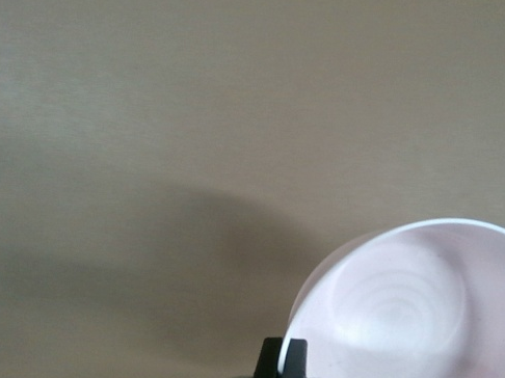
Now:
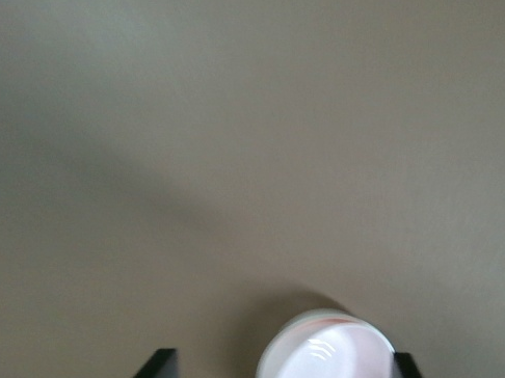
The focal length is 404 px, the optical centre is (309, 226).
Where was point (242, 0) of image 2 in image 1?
[281, 71]
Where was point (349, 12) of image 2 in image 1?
[400, 48]
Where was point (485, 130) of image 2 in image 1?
out of view
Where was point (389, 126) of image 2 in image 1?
[474, 157]
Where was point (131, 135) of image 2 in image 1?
[201, 263]
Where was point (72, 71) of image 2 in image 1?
[111, 213]
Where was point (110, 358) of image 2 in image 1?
out of view
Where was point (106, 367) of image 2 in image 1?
out of view
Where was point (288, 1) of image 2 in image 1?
[332, 56]
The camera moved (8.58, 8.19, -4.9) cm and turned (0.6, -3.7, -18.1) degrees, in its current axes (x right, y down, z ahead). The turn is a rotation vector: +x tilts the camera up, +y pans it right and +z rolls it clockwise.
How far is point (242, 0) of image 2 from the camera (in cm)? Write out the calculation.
Same point in image 1: (281, 71)
Lens distortion: small
Corrected for the turn = (281, 71) rotated by (-0.6, 3.7, 18.1) degrees = (355, 79)
Disparity in x = 355 - 242 = 113 px
Pixels from centre = 355 - 309 = 46 px
Depth = (focal length * move right - pixels from centre * move ahead) / disparity = (404 * 8.58 - 46 * (-4.9)) / 113 = (3466.32 - (-225.4)) / 113 = 3691.72 / 113 = 32.7 cm
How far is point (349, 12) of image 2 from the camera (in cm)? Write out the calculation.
Same point in image 1: (400, 48)
Lens distortion: small
Corrected for the turn = (400, 48) rotated by (-0.6, 3.7, 18.1) degrees = (478, 91)
Disparity in x = 478 - 349 = 129 px
Pixels from centre = 478 - 309 = 169 px
Depth = (focal length * move right - pixels from centre * move ahead) / disparity = (404 * 8.58 - 169 * (-4.9)) / 129 = (3466.32 - (-828.1)) / 129 = 4294.42 / 129 = 33.3 cm
